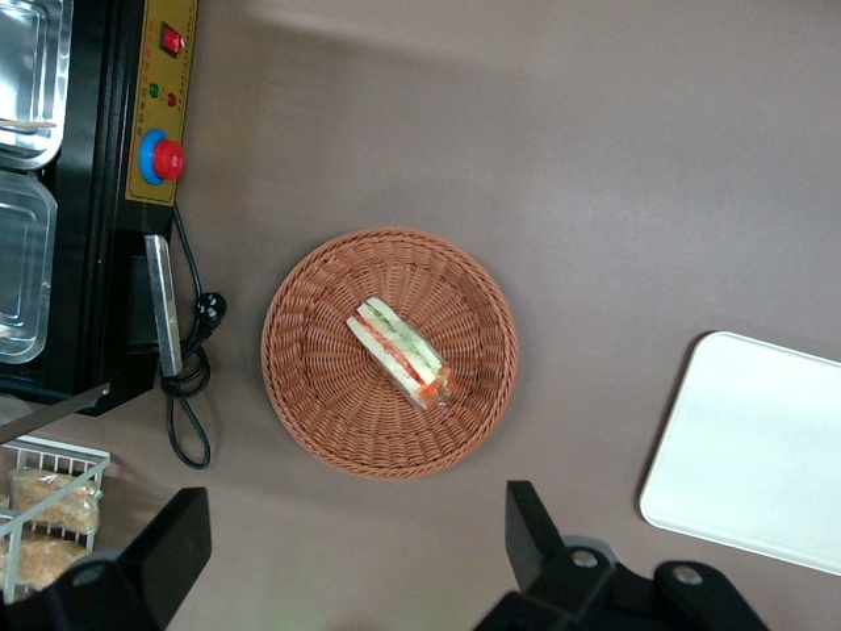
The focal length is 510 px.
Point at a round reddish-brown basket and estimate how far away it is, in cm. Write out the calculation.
Pixel: (330, 395)
Edges: (260, 354), (517, 354)
Size in the image = 517 - 260 = 257 px
True size ≈ 29.5 cm
Distance = focal length * true size / size in the image = 510 * 29.5 / 257 = 58.5 cm
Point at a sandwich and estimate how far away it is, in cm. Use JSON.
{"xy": [401, 354], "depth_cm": 57.3}
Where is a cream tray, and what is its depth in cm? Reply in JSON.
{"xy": [762, 460], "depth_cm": 64.3}
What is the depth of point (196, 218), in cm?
62.0
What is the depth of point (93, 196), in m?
0.47
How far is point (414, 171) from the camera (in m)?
0.61
